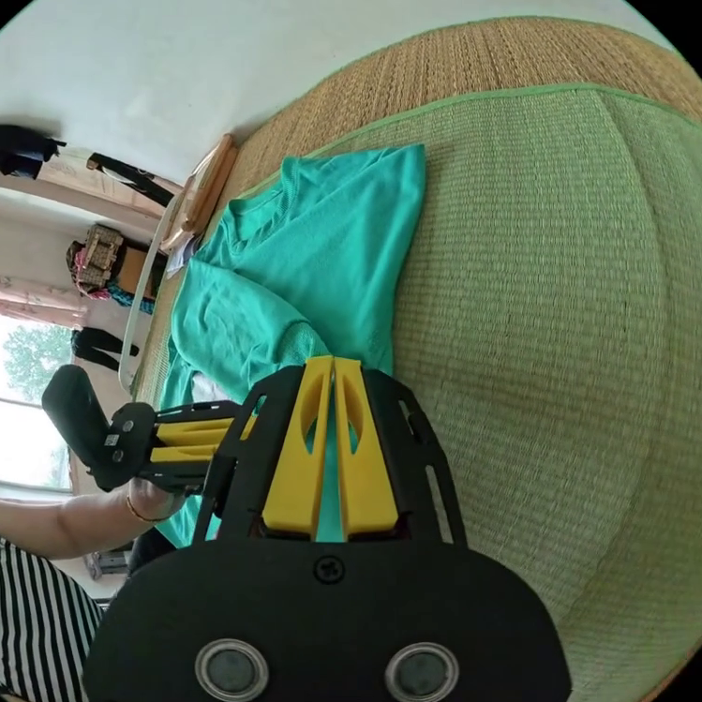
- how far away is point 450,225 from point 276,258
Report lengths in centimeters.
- 24 centimetres.
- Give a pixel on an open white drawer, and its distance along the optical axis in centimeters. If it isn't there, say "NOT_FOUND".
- NOT_FOUND
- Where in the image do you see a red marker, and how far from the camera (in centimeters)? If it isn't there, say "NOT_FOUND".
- NOT_FOUND
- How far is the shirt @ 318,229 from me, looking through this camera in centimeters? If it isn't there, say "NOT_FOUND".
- 30 centimetres.
